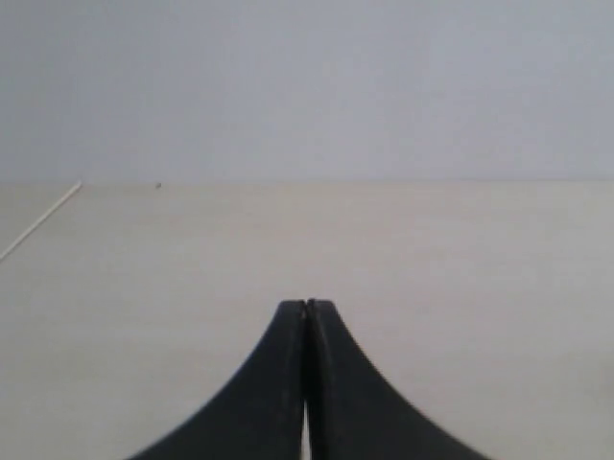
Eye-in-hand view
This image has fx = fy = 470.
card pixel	No card in this image
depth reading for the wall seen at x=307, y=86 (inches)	19
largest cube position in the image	Can't see any largest cube
